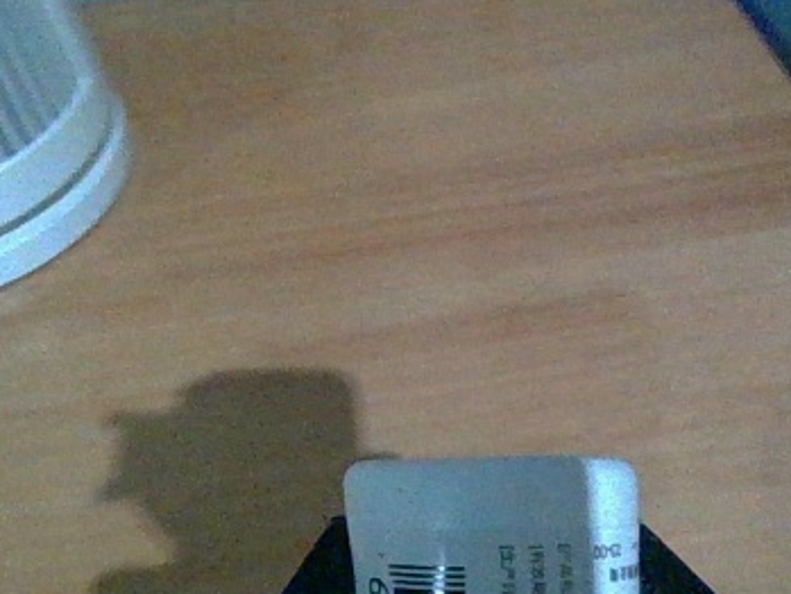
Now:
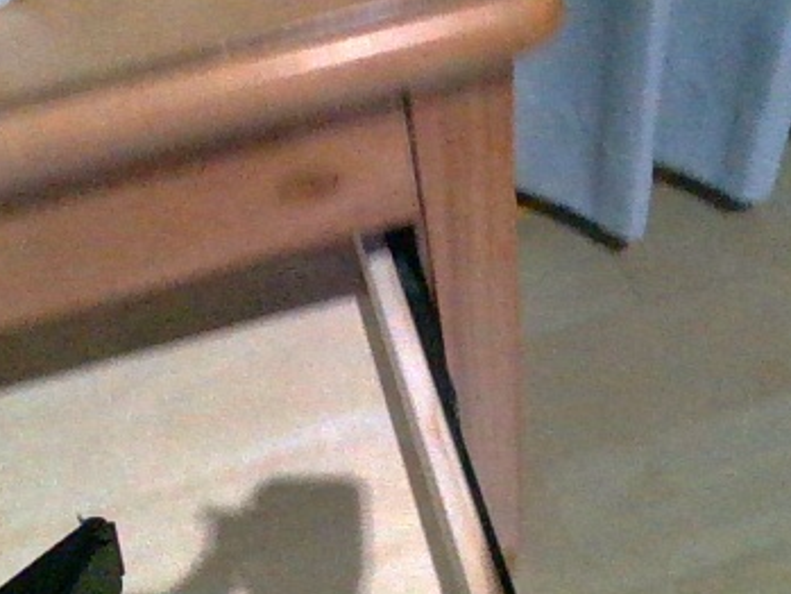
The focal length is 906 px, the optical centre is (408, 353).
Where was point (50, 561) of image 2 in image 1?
on the gripper
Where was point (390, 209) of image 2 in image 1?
out of view
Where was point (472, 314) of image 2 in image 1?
out of view
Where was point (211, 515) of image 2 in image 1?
out of view
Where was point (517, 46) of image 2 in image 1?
out of view
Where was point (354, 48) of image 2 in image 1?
out of view
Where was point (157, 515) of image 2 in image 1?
out of view
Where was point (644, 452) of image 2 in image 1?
out of view
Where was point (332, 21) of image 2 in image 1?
out of view
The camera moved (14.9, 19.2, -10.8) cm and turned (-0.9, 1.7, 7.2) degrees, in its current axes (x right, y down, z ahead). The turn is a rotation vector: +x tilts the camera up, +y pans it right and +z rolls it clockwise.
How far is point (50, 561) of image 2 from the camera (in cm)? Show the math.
Same point in image 1: it moves with the camera, so can't triangulate
Depth by eye ≈ 9.0 cm
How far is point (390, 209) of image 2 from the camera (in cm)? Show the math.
Same point in image 1: out of view, so can't triangulate
Depth by eye ≈ 34.7 cm
